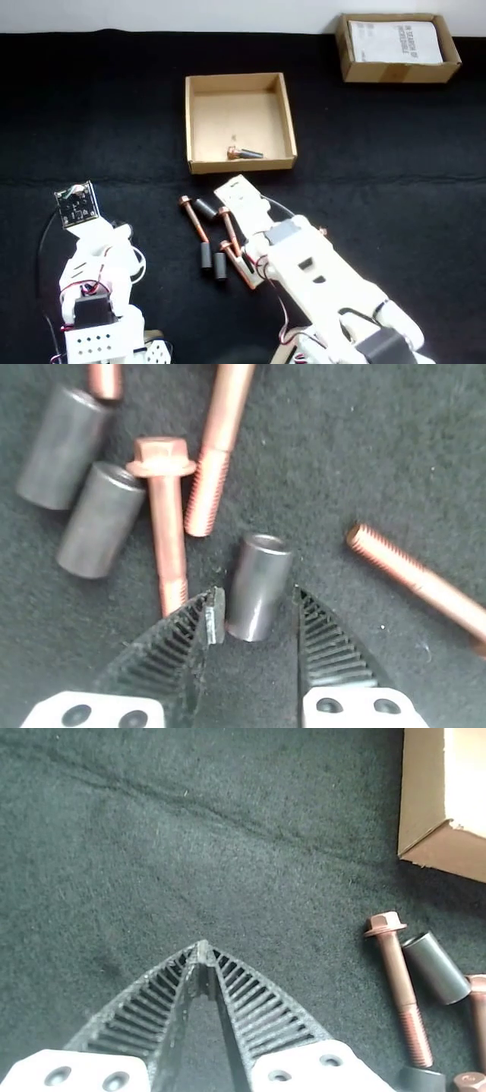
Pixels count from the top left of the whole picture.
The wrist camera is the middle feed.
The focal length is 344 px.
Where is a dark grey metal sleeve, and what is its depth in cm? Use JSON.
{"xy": [258, 586], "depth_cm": 12.3}
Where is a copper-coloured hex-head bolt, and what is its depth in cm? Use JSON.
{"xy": [168, 526], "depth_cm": 11.8}
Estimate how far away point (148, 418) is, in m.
0.118
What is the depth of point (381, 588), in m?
0.138
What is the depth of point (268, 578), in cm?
12.2
